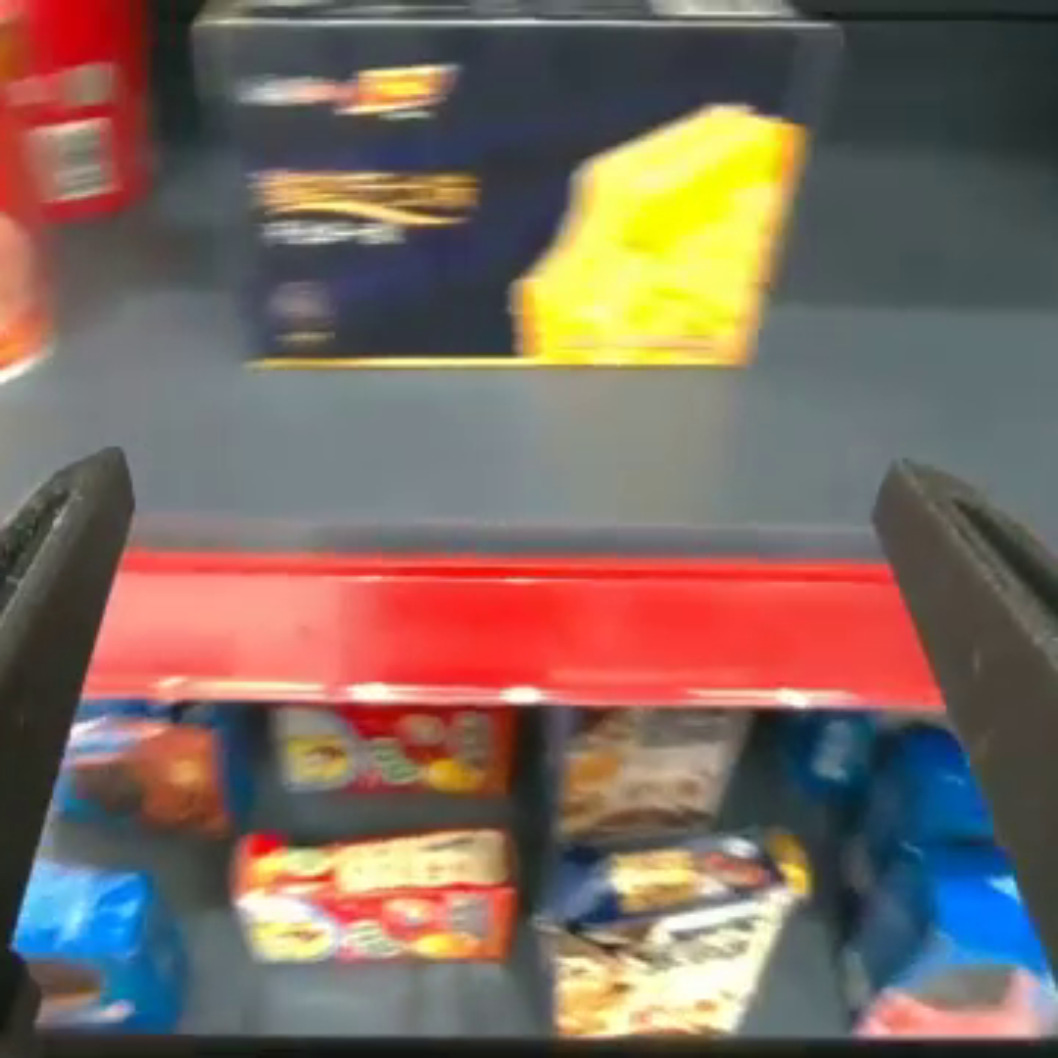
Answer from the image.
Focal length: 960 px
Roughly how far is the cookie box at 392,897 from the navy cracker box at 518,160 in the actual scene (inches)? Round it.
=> 16
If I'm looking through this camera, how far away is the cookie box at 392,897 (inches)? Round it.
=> 21
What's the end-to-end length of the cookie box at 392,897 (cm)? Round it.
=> 15
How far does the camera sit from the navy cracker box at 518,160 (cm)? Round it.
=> 26
